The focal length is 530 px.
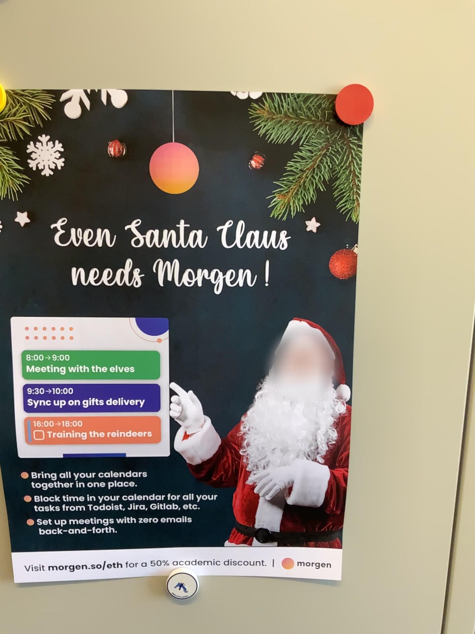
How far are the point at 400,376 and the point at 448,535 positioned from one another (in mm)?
163

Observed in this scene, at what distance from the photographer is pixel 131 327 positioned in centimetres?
43

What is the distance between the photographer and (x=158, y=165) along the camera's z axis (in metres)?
0.41

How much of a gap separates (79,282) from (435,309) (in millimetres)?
297

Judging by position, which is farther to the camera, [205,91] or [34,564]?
[34,564]

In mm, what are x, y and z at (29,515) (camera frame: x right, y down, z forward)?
(-182, 180, 467)

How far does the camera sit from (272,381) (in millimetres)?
447

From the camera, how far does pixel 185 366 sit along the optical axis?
0.44 metres

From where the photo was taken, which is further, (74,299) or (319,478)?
(319,478)

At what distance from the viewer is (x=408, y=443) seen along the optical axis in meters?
0.47

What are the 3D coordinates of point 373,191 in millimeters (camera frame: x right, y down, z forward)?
(111, -96, 428)

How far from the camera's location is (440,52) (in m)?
0.41

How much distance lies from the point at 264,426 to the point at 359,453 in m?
0.09

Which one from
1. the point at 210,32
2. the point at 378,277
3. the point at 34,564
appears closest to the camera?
the point at 210,32

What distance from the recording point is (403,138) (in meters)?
0.42

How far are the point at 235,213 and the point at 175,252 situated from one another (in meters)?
0.06

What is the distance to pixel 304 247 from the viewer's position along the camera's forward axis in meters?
0.43

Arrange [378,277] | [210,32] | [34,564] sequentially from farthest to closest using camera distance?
[34,564], [378,277], [210,32]

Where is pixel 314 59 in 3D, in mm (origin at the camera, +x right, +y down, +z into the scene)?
(60, -193, 409)

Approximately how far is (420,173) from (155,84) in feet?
0.72

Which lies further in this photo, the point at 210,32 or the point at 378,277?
the point at 378,277

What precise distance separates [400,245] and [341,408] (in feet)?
0.48

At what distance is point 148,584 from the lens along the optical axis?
0.49 meters
